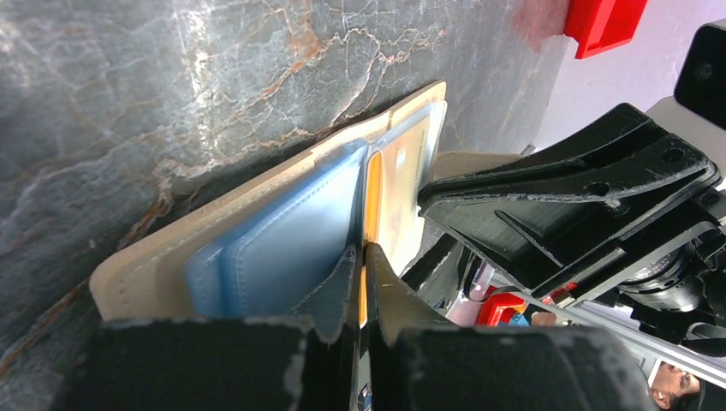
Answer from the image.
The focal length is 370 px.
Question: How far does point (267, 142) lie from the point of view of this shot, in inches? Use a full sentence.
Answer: From the lens, point (267, 142) is about 3.6 inches away.

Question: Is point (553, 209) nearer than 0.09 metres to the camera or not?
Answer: No.

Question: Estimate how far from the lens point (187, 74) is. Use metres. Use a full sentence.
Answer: The estimated depth of point (187, 74) from the camera is 0.069 metres.

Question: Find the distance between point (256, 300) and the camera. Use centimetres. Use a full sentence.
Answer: The estimated depth of point (256, 300) from the camera is 9.5 centimetres.

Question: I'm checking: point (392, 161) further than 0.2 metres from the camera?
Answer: No.

